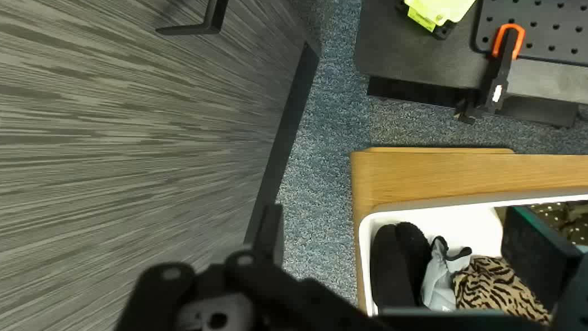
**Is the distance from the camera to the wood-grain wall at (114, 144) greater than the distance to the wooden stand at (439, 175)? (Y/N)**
N

